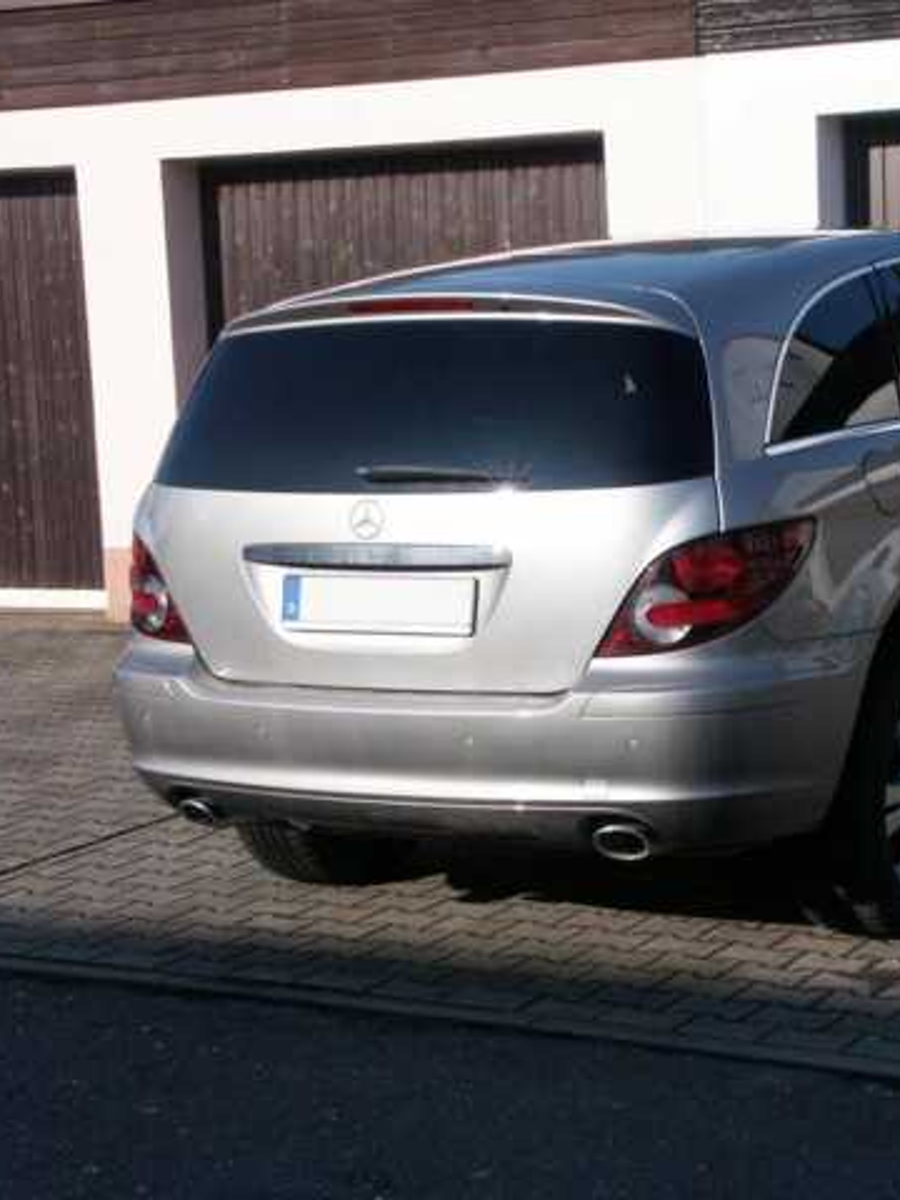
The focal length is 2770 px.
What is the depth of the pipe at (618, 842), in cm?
628.7
